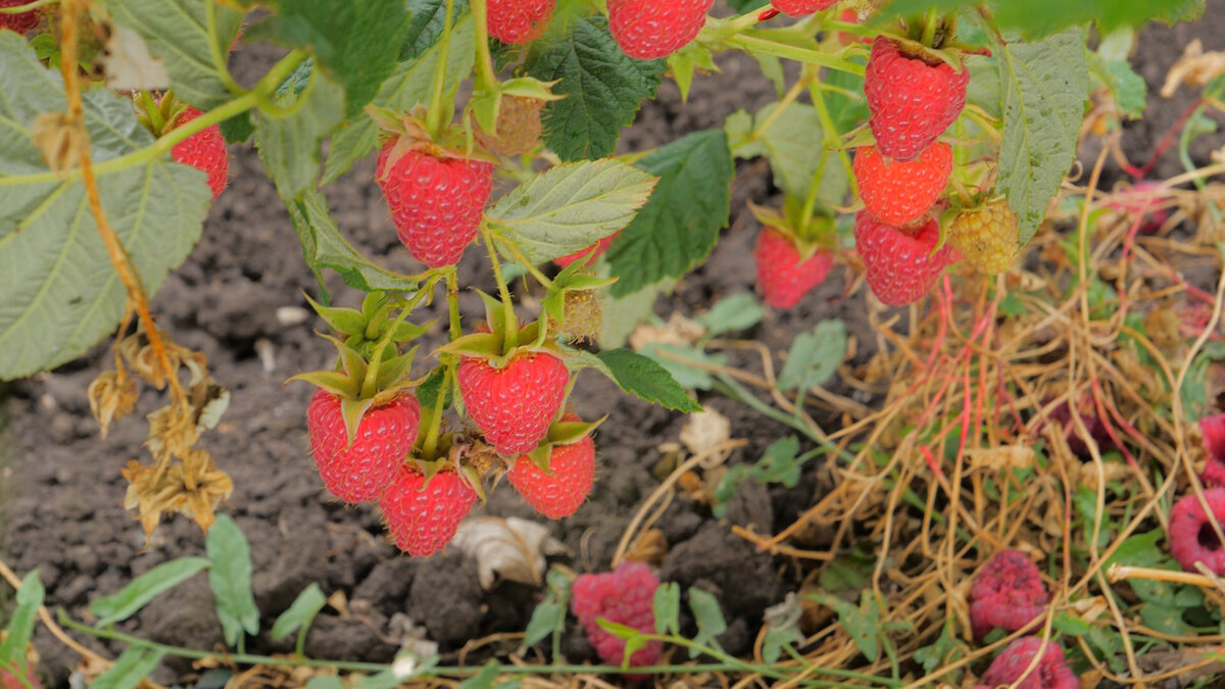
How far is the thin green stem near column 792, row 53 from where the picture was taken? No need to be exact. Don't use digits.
thirty-one centimetres
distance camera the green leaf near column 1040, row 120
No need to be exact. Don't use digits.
twenty-nine centimetres
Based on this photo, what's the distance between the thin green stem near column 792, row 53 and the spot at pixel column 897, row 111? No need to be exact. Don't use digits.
four centimetres
